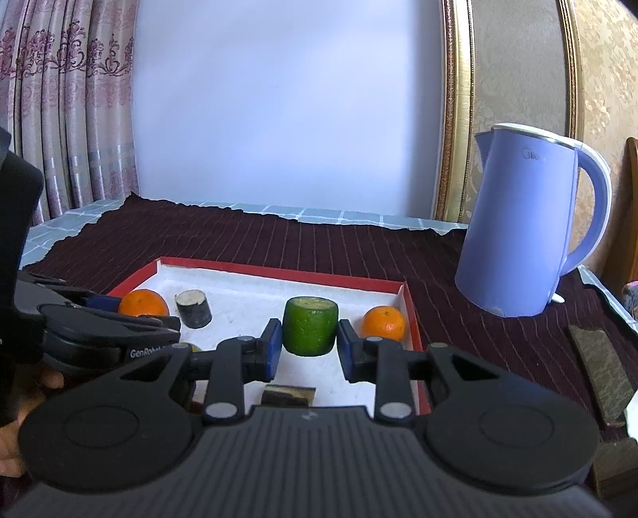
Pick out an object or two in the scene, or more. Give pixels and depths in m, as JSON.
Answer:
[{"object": "tall lilac plastic kettle", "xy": [517, 236], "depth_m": 0.280}, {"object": "dark red striped cloth", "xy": [319, 244], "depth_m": 0.493}]

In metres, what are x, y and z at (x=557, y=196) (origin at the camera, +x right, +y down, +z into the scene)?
(0.284, -0.066, 0.248)

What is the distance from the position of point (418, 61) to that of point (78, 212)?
1.077 metres

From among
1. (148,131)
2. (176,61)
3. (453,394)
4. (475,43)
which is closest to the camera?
(453,394)

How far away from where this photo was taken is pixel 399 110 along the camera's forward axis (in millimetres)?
741

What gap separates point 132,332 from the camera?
0.387 ft

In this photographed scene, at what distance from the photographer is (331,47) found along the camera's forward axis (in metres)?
0.720

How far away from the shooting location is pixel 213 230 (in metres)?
0.542

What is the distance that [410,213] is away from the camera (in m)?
0.850

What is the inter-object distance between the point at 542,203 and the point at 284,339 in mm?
315

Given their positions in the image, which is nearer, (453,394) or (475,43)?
(453,394)

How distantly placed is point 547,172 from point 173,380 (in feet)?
1.211

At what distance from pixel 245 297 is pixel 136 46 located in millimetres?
1290

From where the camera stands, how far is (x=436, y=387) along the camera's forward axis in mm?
72

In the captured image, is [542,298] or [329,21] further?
[329,21]

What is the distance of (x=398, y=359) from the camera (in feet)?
0.266

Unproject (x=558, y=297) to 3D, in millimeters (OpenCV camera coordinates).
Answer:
(348, 61, 304)

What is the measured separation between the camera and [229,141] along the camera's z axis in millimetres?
945
